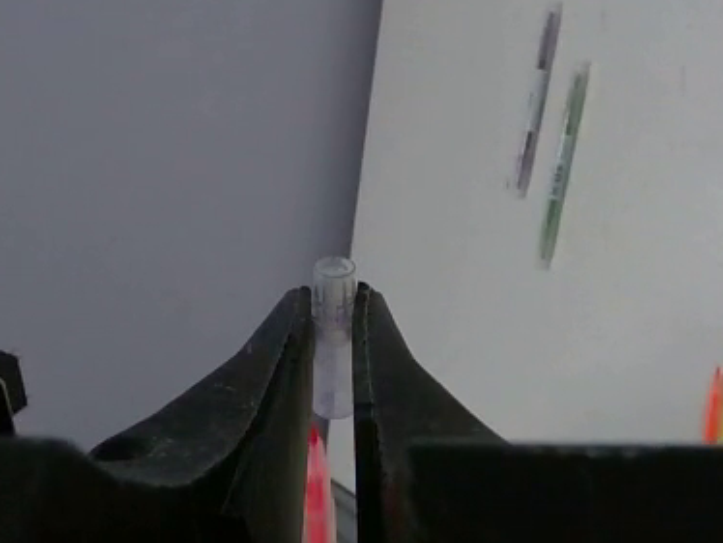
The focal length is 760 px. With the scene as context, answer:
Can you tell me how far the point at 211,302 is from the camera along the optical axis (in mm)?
763

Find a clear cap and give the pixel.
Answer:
[331,285]

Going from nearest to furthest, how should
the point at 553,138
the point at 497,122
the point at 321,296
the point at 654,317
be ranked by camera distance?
1. the point at 321,296
2. the point at 654,317
3. the point at 553,138
4. the point at 497,122

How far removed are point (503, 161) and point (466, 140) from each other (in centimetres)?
5.3

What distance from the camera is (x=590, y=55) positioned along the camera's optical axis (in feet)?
1.788

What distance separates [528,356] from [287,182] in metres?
0.334

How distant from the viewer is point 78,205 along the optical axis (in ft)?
2.252

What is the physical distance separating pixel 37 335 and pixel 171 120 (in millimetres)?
231

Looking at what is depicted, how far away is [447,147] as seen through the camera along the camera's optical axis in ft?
2.221

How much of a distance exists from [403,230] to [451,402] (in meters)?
0.634

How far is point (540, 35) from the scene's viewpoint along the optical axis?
23.16 inches

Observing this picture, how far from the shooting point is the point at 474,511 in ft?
0.110

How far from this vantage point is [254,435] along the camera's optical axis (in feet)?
0.265

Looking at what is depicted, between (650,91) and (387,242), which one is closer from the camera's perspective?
(650,91)

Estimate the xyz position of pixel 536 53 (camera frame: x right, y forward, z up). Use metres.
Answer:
(0.139, 0.591, 0.173)

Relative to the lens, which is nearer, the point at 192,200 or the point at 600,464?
the point at 600,464

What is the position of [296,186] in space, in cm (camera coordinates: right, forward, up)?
(-6.8, 79.7, 9.0)

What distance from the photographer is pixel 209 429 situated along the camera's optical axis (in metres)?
0.083
